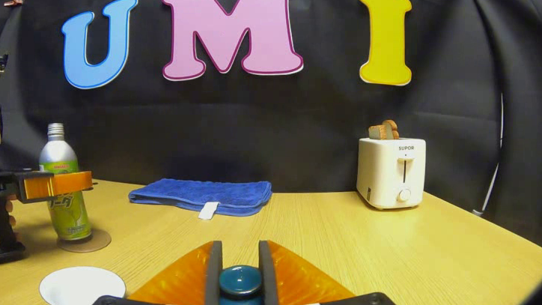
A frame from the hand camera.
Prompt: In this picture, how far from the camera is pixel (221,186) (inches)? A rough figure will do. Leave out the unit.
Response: 27

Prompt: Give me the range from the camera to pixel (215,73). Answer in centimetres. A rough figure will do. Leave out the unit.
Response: 60

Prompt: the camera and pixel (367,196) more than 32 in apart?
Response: no

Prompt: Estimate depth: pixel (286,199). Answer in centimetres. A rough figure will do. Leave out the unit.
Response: 65

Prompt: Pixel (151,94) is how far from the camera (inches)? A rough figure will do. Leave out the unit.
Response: 24

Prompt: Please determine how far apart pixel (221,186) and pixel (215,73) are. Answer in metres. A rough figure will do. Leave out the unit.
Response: 0.36

